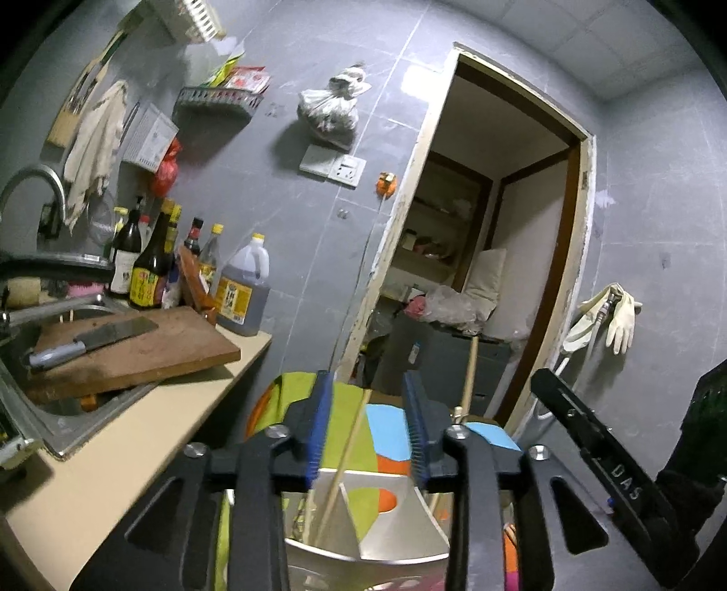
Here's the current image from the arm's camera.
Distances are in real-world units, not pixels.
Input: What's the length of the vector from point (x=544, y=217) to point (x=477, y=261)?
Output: 24.5in
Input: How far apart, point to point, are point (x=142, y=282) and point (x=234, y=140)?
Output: 19.3in
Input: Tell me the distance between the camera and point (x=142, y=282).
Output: 19.2in
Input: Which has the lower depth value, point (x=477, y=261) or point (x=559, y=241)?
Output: Point (x=559, y=241)
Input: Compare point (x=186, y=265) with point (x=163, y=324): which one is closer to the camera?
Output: Point (x=163, y=324)
